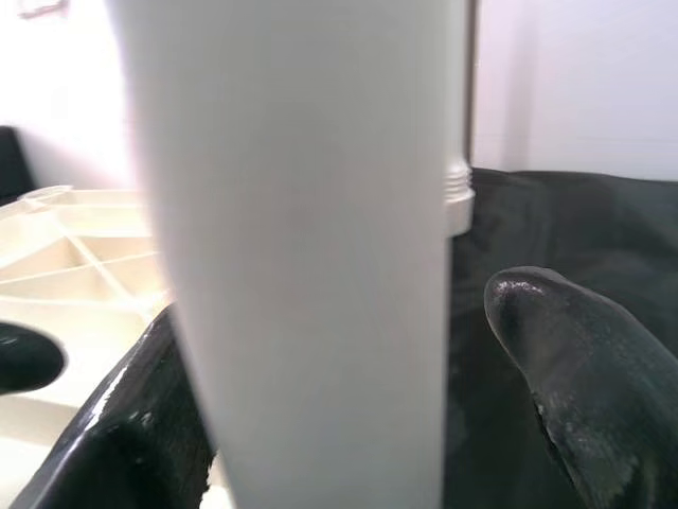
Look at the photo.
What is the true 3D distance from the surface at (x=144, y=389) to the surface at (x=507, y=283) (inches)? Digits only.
2.8
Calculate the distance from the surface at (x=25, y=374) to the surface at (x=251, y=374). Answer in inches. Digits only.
4.2
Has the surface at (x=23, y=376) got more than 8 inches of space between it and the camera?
Nope
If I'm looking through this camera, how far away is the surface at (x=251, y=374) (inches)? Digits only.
2.3
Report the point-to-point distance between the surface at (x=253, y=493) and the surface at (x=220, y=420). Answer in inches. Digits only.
0.5
